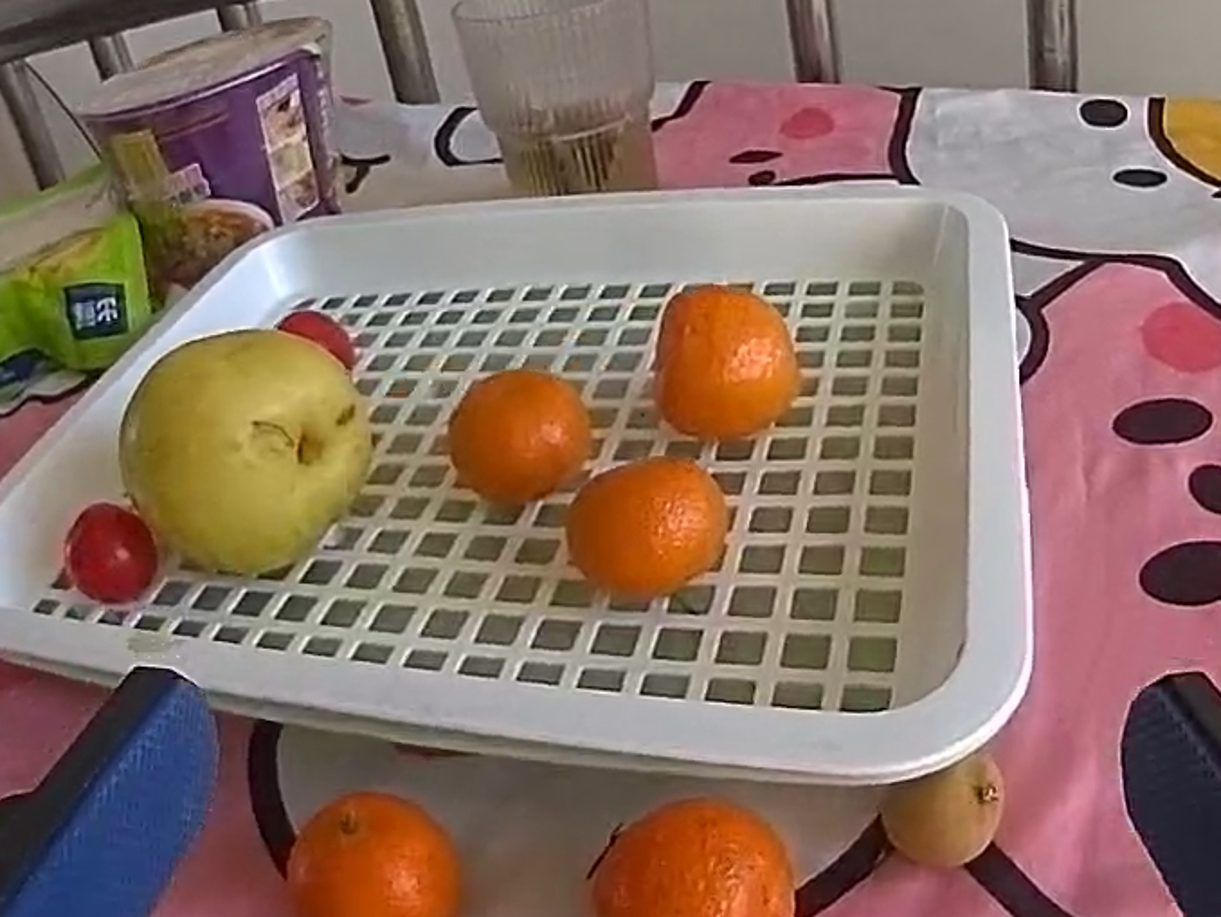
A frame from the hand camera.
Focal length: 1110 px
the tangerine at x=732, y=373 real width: 4.1 cm.
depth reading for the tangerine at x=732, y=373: 30.7 cm.
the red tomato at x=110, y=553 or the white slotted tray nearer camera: The white slotted tray.
